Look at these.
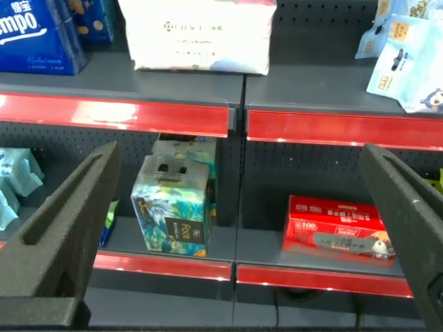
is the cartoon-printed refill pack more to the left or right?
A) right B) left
B
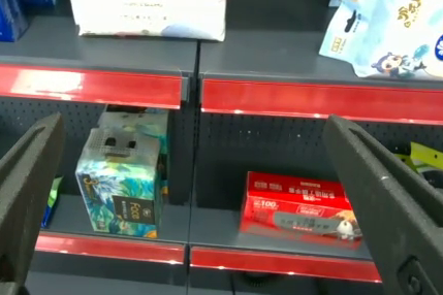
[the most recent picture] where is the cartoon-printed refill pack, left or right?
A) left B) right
B
